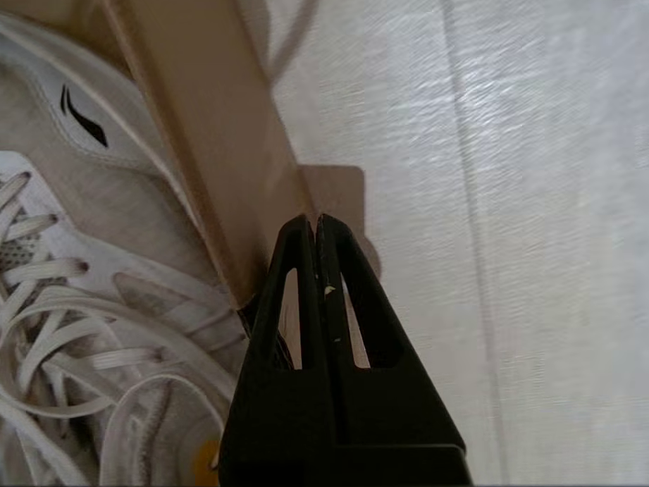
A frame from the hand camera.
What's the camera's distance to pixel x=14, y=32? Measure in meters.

0.155 meters

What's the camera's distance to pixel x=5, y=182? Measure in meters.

0.175 meters

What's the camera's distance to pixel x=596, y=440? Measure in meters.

0.248 meters

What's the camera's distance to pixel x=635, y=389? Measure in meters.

0.237 meters

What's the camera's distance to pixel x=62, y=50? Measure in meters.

0.157 meters

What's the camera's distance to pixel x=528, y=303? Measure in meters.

0.223 meters

